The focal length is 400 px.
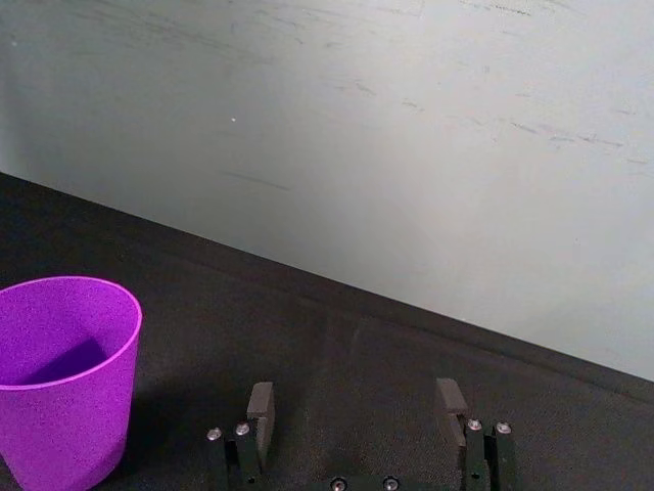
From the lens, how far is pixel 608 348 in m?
0.680

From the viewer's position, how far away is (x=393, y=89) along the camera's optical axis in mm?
574

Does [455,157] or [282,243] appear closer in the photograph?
[455,157]

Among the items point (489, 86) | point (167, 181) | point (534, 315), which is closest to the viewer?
point (489, 86)

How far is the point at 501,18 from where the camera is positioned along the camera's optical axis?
0.506m

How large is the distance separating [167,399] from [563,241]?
0.603m

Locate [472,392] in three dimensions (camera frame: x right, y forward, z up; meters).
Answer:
(0.107, 0.293, -0.107)

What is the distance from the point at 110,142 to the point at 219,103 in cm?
23.8

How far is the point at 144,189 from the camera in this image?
0.753 meters

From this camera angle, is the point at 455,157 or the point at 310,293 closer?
the point at 310,293

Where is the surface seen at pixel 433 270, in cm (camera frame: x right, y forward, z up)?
(18.4, 69.1, -4.2)

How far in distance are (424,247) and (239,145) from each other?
35.1 cm

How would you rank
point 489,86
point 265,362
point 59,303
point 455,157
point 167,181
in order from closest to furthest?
point 59,303
point 265,362
point 489,86
point 455,157
point 167,181

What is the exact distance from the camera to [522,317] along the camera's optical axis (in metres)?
0.693

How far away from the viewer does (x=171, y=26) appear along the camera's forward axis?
61.0cm

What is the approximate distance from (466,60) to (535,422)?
455 millimetres

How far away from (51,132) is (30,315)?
73.3cm

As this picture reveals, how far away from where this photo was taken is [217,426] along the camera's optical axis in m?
0.233

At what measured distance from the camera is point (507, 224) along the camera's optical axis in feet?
2.048

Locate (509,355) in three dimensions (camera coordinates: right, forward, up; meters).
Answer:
(0.152, 0.332, -0.091)

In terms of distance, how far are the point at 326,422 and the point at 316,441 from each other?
15 mm

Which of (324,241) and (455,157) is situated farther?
(324,241)

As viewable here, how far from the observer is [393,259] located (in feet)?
2.291
